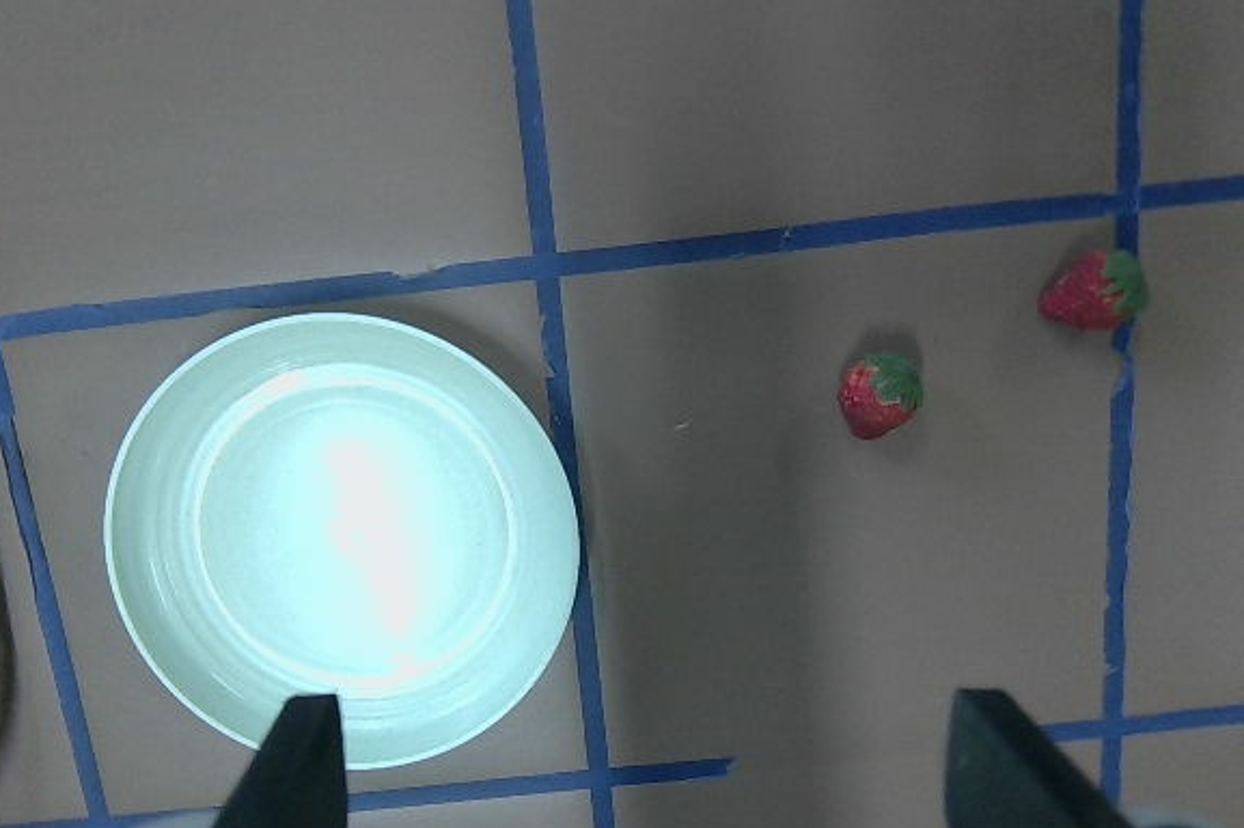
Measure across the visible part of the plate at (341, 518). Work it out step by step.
Actual span ~ 19.7 cm
Opposite edges: (108, 488), (572, 587)
Span in the image = sqrt((572 - 108)**2 + (587 - 488)**2) = 474 px
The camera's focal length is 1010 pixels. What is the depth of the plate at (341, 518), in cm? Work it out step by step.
Distance from the camera = focal length * actual span / span in the image = 1010 * 19.7 / 474 = 42.0 cm
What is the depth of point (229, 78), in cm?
40.0
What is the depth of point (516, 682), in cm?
43.5
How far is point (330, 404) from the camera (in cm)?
42.3
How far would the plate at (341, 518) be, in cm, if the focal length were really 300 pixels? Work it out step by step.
Distance from the camera = focal length * actual span / span in the image = 300 * 19.7 / 474 = 12.5 cm
